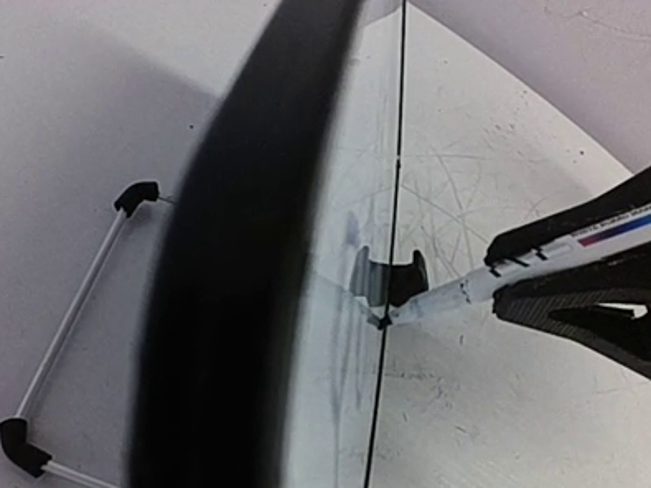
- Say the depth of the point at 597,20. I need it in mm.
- The camera is 583 mm from the point at 597,20.
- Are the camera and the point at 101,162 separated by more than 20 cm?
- yes
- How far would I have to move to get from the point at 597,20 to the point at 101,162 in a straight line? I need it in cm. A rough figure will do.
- roughly 58 cm
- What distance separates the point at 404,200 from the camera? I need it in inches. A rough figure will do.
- It's roughly 15 in from the lens.
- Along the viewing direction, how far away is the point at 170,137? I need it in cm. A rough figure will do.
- About 34 cm.
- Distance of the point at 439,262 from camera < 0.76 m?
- yes
